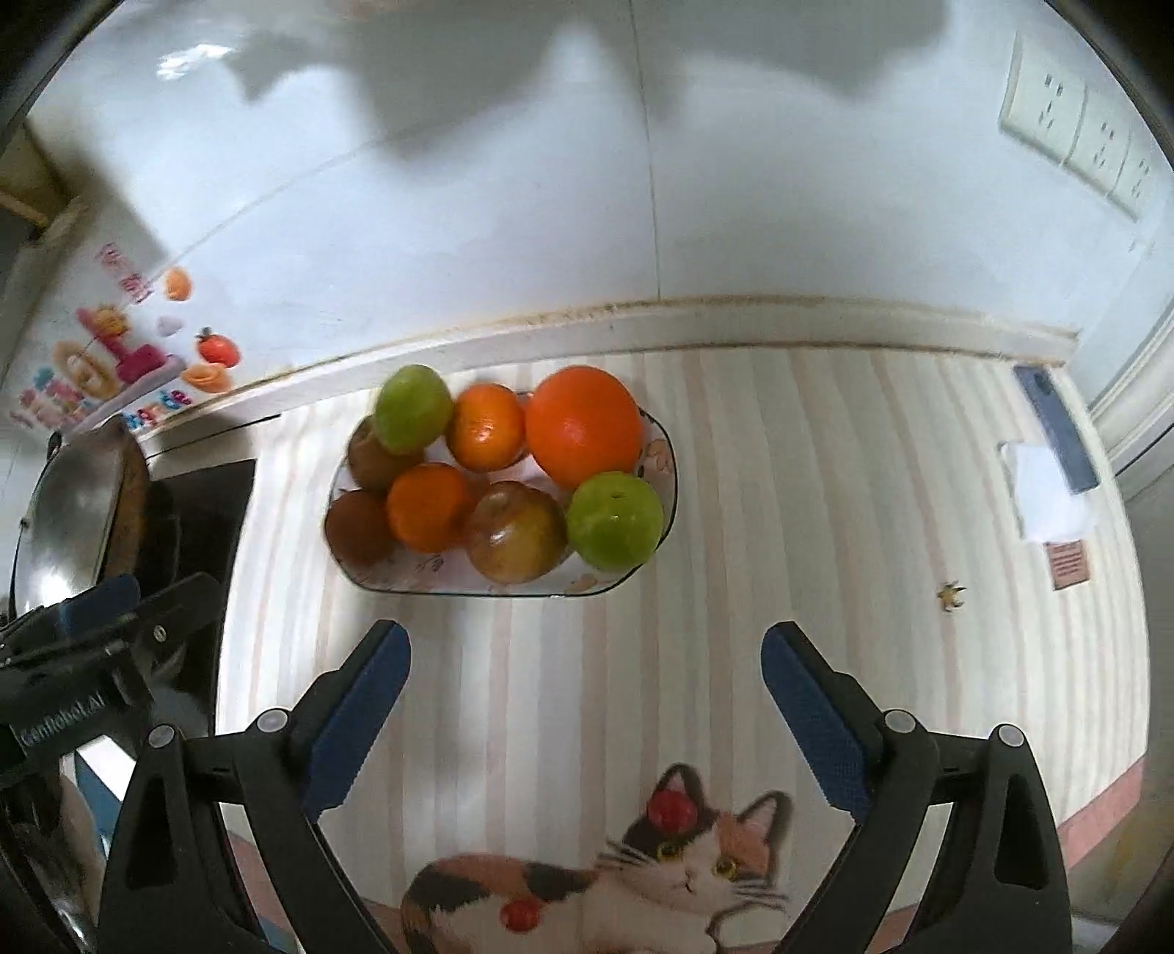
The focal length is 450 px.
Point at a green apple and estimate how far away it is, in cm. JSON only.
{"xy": [613, 514], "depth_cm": 24.4}
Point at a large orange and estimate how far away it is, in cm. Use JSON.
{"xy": [585, 428], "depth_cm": 27.1}
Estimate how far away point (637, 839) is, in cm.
22.8
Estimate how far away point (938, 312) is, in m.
0.305
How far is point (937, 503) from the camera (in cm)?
28.2
